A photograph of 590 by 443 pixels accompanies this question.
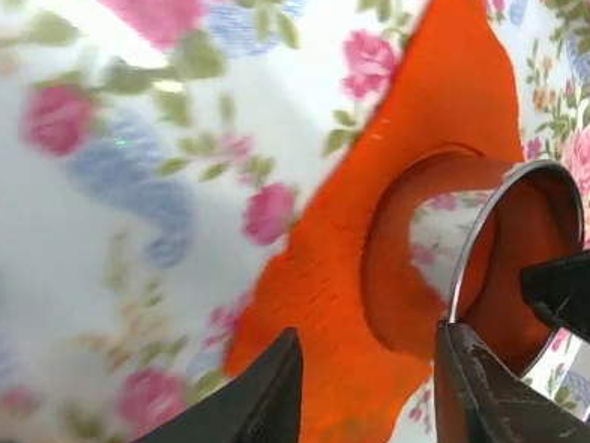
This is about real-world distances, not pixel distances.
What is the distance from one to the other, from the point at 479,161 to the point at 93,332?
0.116m

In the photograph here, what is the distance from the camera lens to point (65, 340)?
0.458 ft

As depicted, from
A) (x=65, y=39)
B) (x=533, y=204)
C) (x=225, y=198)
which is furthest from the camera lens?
(x=533, y=204)

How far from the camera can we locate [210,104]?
0.150m

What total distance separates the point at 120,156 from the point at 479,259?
0.127m

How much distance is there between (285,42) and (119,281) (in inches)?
2.67

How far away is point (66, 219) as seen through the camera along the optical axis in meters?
0.135

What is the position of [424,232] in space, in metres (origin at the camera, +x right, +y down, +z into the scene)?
(0.036, 0.003, 0.176)

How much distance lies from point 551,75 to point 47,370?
0.199 m

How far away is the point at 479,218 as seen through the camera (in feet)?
0.545

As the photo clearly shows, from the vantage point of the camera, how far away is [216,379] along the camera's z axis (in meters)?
0.165

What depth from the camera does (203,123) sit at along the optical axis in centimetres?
15.0

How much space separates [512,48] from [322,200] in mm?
98

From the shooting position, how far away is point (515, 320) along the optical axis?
209 millimetres

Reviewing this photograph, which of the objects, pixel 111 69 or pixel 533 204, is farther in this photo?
pixel 533 204

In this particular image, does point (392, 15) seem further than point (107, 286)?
Yes

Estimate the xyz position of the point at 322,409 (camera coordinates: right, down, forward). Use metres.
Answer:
(0.008, 0.055, 0.189)

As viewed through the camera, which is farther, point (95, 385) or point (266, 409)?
point (95, 385)

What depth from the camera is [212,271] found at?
0.158m

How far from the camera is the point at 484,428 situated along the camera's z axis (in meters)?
0.091

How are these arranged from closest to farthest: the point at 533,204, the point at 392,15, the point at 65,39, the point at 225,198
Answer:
the point at 65,39
the point at 225,198
the point at 392,15
the point at 533,204

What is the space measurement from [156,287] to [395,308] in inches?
2.78

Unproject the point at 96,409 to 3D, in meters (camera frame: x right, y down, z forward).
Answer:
(-0.043, 0.042, 0.147)
